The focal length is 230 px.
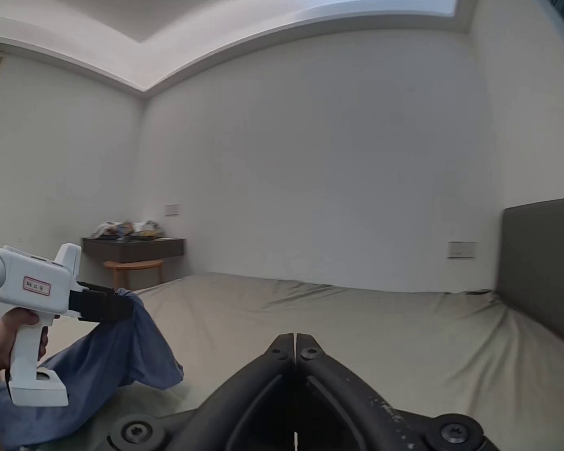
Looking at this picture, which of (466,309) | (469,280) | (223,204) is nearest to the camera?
(466,309)

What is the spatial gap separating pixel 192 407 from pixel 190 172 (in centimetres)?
179.0

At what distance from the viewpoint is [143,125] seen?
2197 mm

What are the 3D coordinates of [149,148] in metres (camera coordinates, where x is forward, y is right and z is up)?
(2.105, -1.406, 0.821)

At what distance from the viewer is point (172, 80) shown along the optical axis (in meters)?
1.966

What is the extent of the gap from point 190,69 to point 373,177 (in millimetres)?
1998

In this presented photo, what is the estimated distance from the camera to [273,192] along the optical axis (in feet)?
4.984

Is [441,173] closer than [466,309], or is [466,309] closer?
[466,309]

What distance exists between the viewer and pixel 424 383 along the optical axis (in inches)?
15.39

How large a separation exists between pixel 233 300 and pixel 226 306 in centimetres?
8.4

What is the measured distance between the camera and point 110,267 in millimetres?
1227

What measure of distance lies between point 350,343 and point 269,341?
0.262 metres

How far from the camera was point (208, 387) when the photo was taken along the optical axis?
424 millimetres

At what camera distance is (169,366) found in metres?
0.344

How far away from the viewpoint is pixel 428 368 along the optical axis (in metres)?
0.443

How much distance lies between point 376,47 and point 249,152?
122.8 cm

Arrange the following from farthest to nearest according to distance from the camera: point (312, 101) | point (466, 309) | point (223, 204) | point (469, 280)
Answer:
point (223, 204)
point (312, 101)
point (469, 280)
point (466, 309)

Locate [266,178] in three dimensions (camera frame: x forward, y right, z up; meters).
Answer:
(1.541, -0.108, 0.321)

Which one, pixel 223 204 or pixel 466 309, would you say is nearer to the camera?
pixel 466 309

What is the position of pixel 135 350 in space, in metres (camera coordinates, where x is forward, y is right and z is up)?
(0.308, -0.259, -0.210)

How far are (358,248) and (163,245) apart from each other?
56.13 inches

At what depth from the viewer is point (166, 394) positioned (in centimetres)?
37.5
